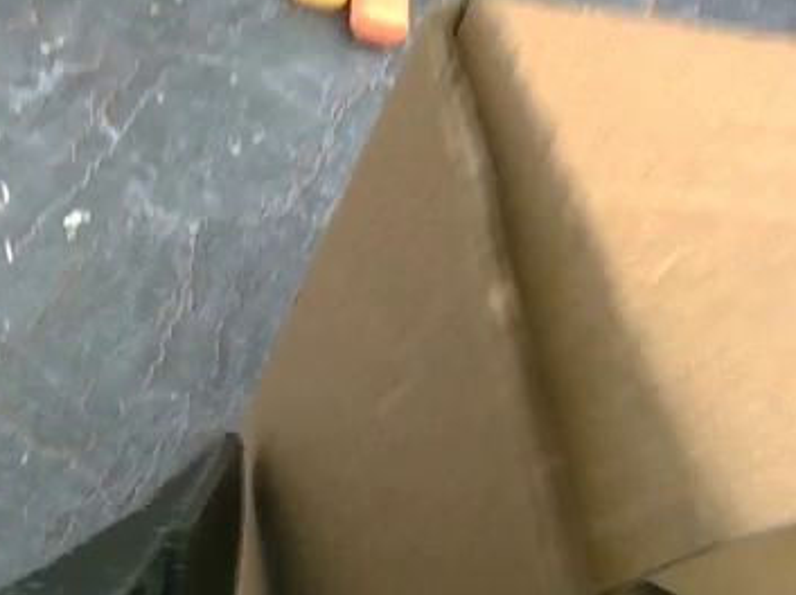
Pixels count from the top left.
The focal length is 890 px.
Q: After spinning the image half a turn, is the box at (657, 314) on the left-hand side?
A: Yes.
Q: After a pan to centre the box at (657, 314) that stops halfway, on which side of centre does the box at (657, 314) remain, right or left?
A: Right.
